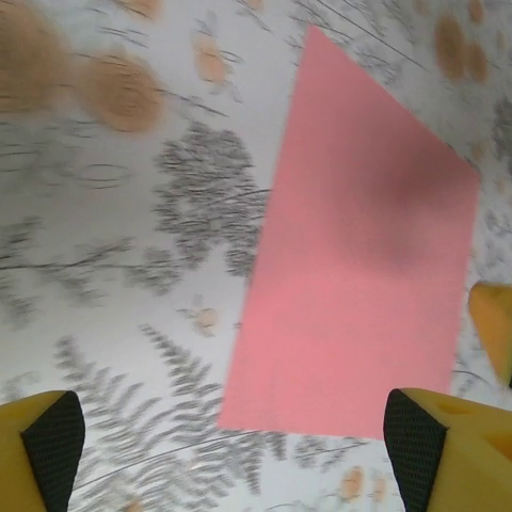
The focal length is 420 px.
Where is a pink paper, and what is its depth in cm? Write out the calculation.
Position in the image: (353, 303)
Edges: (326, 434), (401, 105)
Size in the image = √((401 - 326)² + (434 - 105)²) = 337 px
True size ≈ 19.5 cm
Depth = focal length · true size / size in the image = 420 · 19.5 / 337 = 24.3 cm
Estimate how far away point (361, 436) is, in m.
0.229
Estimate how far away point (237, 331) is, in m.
0.179
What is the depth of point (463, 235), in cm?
29.9
